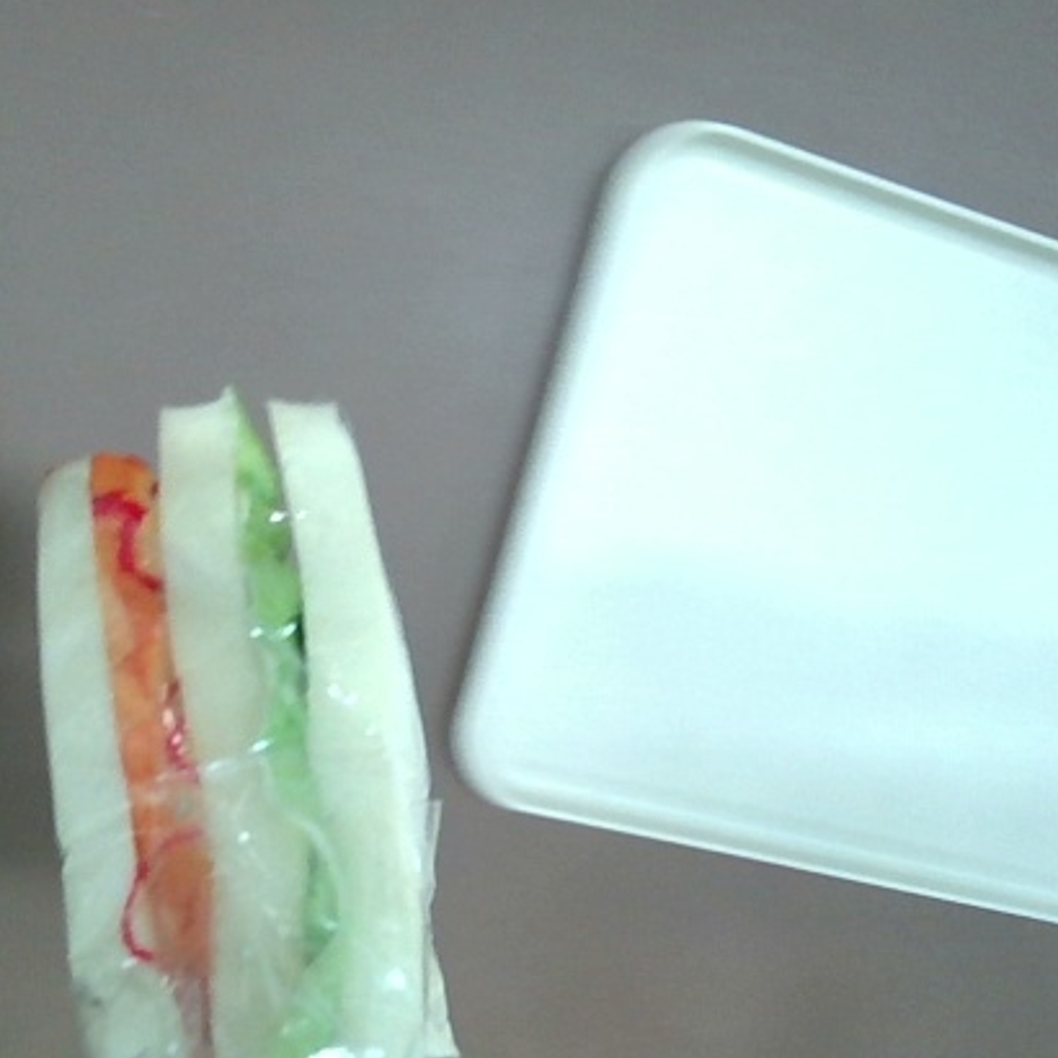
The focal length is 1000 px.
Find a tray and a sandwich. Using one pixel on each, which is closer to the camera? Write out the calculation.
Tray: at (888, 527), depth ~ 40.4 cm
Sandwich: at (230, 762), depth ~ 10.9 cm
Comparison: 10.9 < 40.4
Answer: sandwich
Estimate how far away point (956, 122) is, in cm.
37.6
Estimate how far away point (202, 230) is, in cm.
35.5
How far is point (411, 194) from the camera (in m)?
0.361
